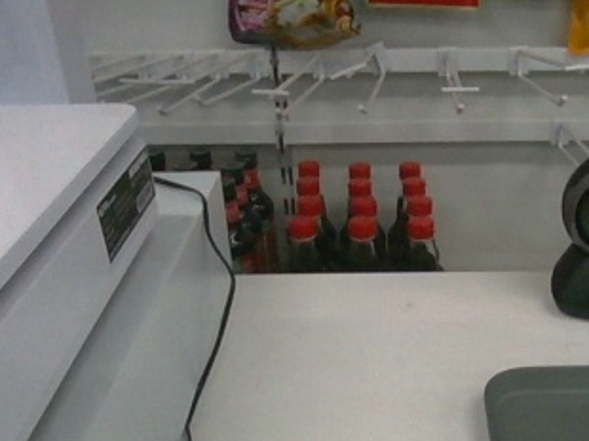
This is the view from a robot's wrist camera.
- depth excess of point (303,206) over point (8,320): 64 cm
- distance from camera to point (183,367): 50 cm
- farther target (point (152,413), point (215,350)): Point (215,350)
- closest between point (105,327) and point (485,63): Point (105,327)
